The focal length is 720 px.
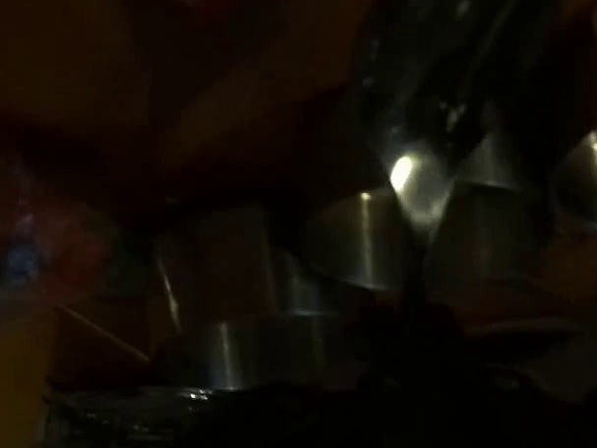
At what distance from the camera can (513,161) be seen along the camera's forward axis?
184 mm

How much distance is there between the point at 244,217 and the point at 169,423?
296 mm

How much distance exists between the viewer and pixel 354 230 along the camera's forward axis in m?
0.229

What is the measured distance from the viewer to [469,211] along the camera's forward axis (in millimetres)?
224

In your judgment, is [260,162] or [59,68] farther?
[260,162]

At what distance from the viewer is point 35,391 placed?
32.4 cm

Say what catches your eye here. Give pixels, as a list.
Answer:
- silver spoon (456, 34)

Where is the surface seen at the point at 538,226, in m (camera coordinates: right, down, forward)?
(0.071, 0.001, 0.215)

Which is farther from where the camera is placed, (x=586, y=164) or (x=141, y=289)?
(x=141, y=289)

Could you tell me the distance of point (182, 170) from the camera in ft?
0.733

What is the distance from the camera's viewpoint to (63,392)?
0.459 m

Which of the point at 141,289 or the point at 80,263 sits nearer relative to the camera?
the point at 80,263

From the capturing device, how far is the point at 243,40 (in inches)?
6.77

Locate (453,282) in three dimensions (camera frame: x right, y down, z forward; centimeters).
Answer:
(4.9, 1.9, 23.0)

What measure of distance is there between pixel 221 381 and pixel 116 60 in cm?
14.8

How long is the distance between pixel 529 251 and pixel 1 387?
217mm

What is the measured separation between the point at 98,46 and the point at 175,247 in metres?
0.085

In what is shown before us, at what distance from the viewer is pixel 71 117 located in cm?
19.9
